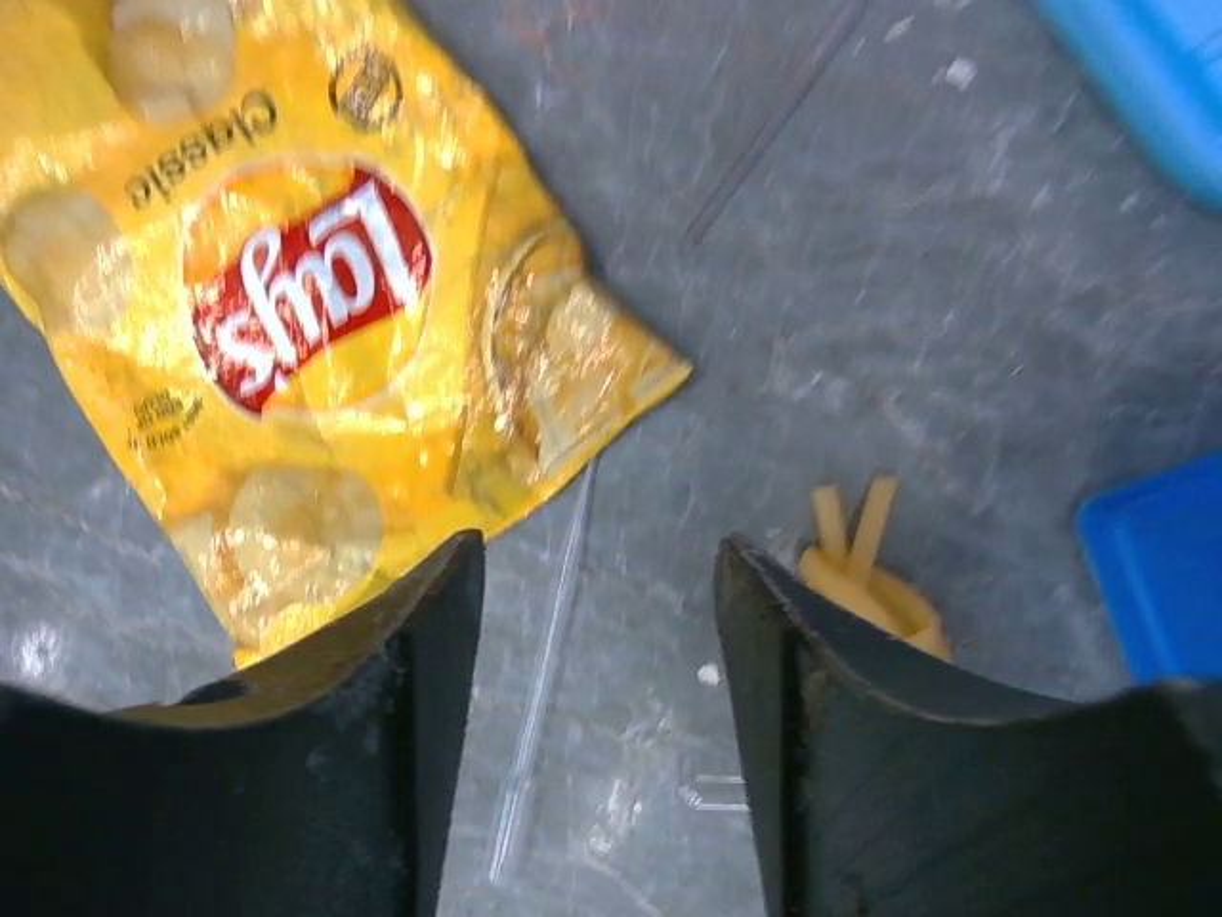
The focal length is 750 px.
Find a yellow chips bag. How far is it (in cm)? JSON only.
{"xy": [291, 258], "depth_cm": 23.7}
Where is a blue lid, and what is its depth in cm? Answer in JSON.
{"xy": [1152, 533], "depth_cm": 19.3}
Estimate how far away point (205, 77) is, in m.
0.235
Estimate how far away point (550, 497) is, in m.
0.247
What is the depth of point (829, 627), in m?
0.095
